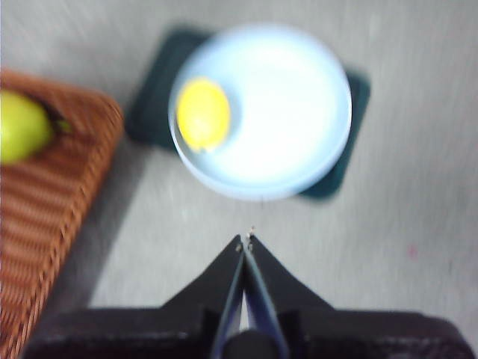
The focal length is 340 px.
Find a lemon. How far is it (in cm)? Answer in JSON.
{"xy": [203, 111], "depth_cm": 34.1}
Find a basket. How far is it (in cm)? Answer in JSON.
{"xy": [50, 188], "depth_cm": 38.4}
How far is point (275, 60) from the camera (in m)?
0.403
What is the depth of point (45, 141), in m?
0.391
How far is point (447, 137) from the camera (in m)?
0.371
